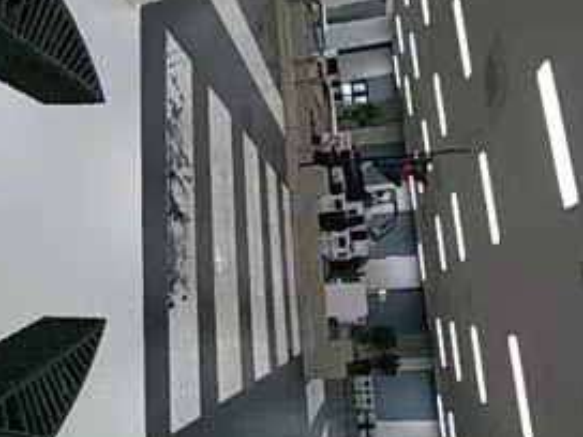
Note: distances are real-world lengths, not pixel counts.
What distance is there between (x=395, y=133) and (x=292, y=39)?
8.997 meters

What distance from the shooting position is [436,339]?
13.026 m

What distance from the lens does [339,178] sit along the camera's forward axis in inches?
373.02

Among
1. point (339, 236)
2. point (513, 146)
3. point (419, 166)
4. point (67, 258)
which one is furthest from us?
point (339, 236)

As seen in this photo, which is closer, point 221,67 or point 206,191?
point 206,191

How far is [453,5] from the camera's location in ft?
23.810

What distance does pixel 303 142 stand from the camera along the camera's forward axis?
24.901ft

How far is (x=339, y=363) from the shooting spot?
6.638 meters

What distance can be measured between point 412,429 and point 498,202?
1074.1 centimetres

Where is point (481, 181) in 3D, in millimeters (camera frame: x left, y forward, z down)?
(-2666, 6714, -533)

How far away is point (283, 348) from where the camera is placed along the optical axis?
5204 mm

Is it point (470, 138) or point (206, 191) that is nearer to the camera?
point (206, 191)

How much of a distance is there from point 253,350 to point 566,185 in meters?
2.928

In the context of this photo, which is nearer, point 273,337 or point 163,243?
point 163,243

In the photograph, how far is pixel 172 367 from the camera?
7.854 ft

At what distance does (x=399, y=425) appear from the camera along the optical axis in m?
14.547

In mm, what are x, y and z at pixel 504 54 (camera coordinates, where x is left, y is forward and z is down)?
(-2332, 5185, -1804)

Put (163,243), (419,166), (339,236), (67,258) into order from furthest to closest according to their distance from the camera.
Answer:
1. (339,236)
2. (419,166)
3. (163,243)
4. (67,258)

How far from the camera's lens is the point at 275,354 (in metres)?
4.765

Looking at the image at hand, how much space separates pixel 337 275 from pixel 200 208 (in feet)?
23.861

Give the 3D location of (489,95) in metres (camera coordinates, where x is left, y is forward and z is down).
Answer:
(-2.468, 5.915, -1.545)

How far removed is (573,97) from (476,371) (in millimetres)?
5876

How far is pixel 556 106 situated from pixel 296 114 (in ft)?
12.755
